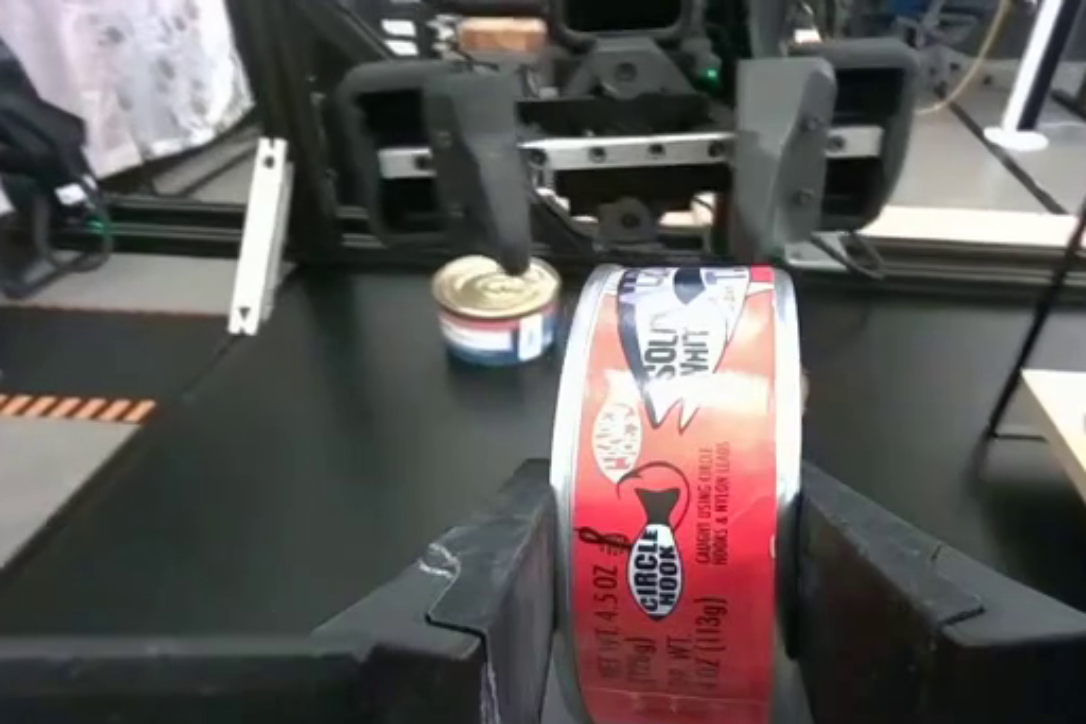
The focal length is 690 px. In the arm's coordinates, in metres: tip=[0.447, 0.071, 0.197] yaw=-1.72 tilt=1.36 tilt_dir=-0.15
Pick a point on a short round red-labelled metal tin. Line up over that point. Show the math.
Short round red-labelled metal tin: pixel (673, 474)
Spot straight below the gripper: (679, 494)
Gap right in the picture ~ -0.002 m
Gap up in the picture ~ -0.011 m (measured parallel to the ground, though from here the point appears above the landing spot)
Picture right, in the arm's axes = (cos(yaw), sin(yaw)) = (cos(-1.72), sin(-1.72)) = (-0.149, -0.989)
Picture up, in the arm's axes = (-sin(yaw), cos(yaw)) = (0.989, -0.149)
Move = gap right * picture right + gap up * picture up = -0.002 * (-0.149, -0.989) + (-0.011) * (0.989, -0.149) = (-0.011, 0.004) m
New position = tip + move = (0.447, 0.071) + (-0.011, 0.004) = (0.436, 0.075) m
Length of the move = sqrt((-0.011)**2 + 0.004**2) = 0.012 m
Already lined up (within 0.02 m)? 0.012 < 0.02, so yes
